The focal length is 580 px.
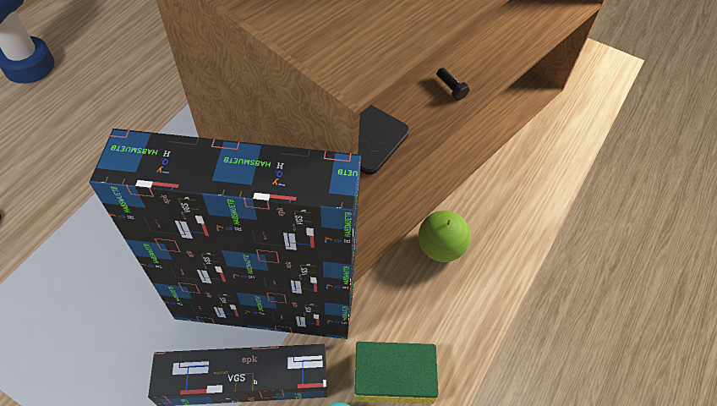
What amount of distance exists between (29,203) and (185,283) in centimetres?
31.4

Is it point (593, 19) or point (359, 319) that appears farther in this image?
point (593, 19)

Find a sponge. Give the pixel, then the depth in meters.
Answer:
(396,372), 0.608 meters

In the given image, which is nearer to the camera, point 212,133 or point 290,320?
point 290,320

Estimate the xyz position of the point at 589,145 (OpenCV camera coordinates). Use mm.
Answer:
(331, -83, 827)

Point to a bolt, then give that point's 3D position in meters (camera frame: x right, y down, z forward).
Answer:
(453,84), at (0.106, -0.132, 0.642)

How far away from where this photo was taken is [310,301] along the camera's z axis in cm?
57.7

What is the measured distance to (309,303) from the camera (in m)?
0.581

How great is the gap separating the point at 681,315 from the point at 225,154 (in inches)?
62.56

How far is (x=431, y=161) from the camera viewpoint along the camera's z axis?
0.792 metres

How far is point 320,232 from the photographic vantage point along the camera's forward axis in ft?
1.505

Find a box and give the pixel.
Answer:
[238, 375]

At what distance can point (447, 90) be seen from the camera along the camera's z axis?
2.146ft

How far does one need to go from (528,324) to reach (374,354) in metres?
1.090

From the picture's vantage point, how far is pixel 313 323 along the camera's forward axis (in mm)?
627

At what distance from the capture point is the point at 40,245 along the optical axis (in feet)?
2.330

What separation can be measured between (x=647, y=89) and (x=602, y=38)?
11.26 inches

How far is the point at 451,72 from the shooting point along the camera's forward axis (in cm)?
67.0

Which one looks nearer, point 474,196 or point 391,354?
point 391,354

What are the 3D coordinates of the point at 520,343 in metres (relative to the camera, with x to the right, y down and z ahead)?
(0.438, 0.381, 1.562)
